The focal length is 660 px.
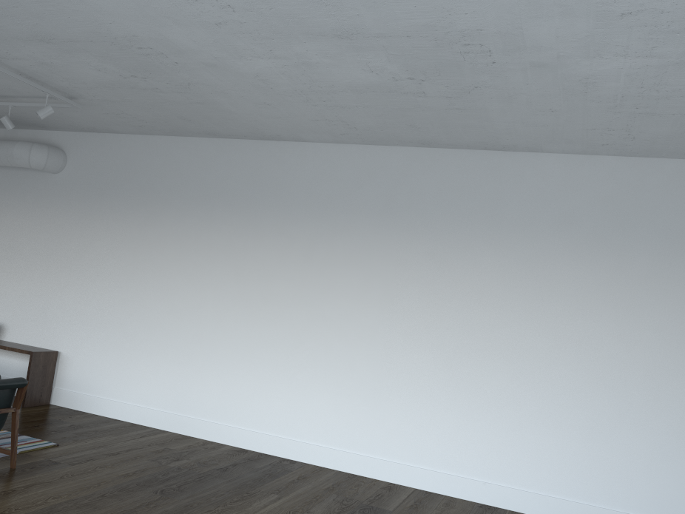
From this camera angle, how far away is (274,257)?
683cm

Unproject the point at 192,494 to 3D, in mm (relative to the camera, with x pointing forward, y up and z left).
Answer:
(4971, -1813, 1144)

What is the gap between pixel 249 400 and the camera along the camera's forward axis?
265 inches

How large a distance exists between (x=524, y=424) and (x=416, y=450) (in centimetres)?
102

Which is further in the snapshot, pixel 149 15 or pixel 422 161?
pixel 422 161

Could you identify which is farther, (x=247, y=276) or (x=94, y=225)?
(x=94, y=225)

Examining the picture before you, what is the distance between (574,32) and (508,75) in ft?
2.50

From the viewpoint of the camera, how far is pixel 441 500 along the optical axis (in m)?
5.78

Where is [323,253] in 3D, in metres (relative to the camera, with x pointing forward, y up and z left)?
(6.65, 0.04, 0.19)

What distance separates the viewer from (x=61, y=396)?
7497mm

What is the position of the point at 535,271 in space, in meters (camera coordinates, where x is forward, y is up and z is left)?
(5.95, -0.13, -1.74)

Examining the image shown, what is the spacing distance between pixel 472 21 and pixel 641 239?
3.00 metres

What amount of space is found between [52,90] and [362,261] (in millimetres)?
3370

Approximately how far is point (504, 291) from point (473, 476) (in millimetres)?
1706

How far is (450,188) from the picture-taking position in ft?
20.7

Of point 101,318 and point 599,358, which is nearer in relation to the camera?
point 599,358

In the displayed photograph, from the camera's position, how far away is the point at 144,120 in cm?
690

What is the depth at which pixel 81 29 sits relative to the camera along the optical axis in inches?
180

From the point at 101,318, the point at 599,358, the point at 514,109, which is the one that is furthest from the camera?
the point at 101,318

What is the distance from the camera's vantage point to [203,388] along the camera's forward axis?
692 centimetres

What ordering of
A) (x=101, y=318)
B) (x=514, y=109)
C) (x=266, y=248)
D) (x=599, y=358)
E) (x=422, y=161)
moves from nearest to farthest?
(x=514, y=109) → (x=599, y=358) → (x=422, y=161) → (x=266, y=248) → (x=101, y=318)

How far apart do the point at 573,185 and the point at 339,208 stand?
2239 millimetres

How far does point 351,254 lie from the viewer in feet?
21.5
